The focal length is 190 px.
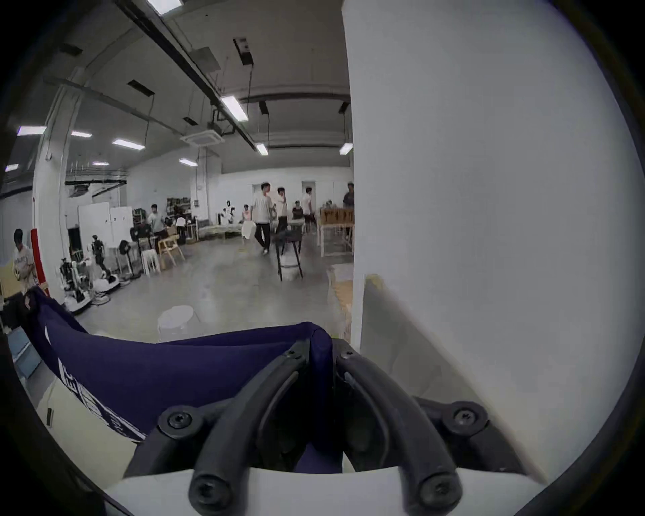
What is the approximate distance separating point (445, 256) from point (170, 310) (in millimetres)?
1660

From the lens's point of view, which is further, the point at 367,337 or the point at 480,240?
the point at 367,337

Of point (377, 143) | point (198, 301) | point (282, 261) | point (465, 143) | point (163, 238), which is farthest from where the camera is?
point (163, 238)

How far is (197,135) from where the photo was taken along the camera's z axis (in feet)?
11.967

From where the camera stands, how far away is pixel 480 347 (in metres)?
0.223

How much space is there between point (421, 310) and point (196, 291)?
118.95 inches

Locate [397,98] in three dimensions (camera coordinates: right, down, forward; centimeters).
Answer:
(21.8, -46.3, 39.6)

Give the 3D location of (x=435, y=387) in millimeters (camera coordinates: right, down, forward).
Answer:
(220, 251, 273)

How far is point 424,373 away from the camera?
314mm

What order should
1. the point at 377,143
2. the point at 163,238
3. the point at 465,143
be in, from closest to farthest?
the point at 465,143, the point at 377,143, the point at 163,238

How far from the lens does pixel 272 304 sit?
2201mm

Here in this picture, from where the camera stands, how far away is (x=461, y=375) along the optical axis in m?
0.242

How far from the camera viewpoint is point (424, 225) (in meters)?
0.395

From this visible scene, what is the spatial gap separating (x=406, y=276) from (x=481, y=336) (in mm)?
274

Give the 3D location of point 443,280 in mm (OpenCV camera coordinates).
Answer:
(246, 44, 338)

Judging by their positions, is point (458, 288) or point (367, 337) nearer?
point (458, 288)

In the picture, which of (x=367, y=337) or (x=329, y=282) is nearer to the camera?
(x=367, y=337)

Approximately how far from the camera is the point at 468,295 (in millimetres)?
265

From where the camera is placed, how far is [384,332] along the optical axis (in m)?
0.514

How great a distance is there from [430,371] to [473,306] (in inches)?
6.22

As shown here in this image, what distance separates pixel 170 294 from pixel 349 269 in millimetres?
2923

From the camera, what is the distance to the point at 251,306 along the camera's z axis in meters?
2.170

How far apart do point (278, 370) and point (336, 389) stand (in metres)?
0.032
